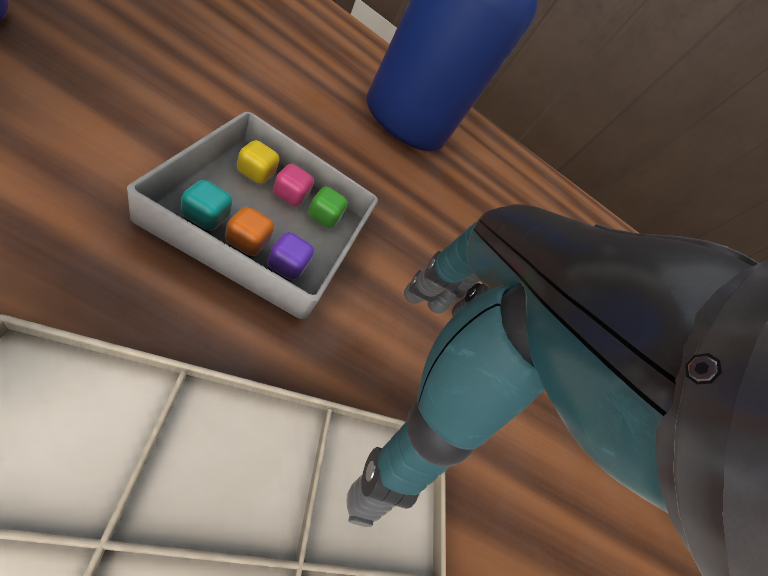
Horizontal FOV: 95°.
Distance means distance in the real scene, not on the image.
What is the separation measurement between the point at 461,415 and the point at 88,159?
26.3 cm

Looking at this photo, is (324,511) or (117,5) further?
(117,5)

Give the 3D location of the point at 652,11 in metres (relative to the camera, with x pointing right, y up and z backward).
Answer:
(0.834, 0.859, -1.093)

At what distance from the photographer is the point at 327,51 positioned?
17.10 inches

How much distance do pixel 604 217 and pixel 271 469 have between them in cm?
62.6

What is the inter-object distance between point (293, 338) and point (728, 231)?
1.963 metres

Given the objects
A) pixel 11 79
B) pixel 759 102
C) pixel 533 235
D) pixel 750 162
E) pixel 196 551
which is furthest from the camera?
pixel 750 162

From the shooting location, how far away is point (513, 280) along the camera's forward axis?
3.66 inches

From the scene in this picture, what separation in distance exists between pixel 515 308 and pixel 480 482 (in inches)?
7.45

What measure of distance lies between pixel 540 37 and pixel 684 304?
153.6 centimetres

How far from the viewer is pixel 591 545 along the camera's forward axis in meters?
0.242

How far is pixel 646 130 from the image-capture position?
1311mm

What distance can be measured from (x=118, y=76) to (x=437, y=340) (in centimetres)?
31.7

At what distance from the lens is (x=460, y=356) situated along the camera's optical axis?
0.091 meters

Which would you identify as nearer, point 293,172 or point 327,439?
point 327,439

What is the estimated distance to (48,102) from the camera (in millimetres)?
225

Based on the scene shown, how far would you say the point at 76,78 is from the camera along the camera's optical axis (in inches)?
9.60

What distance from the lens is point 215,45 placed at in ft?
1.102

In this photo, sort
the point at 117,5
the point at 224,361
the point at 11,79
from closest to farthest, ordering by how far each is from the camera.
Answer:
the point at 224,361, the point at 11,79, the point at 117,5

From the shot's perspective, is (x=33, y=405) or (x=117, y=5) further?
(x=117, y=5)

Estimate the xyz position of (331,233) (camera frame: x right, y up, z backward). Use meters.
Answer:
(-0.041, 0.043, -0.276)

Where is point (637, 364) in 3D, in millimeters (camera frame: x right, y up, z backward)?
(38, -12, -53)

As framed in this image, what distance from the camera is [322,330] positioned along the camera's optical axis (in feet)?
0.759
